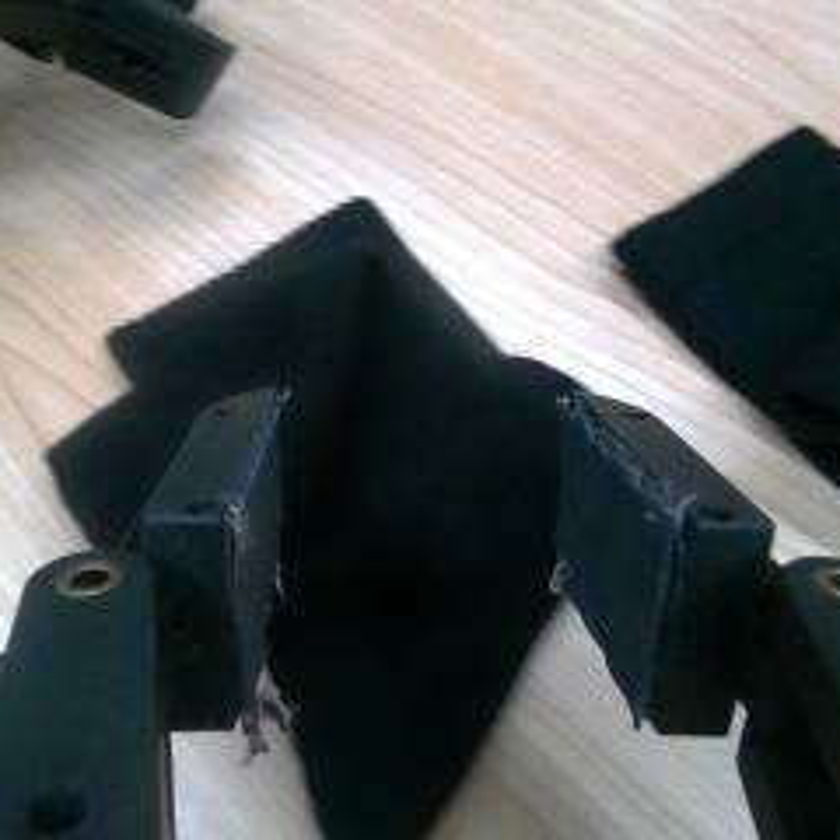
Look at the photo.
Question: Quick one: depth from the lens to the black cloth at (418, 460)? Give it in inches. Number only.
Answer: 6

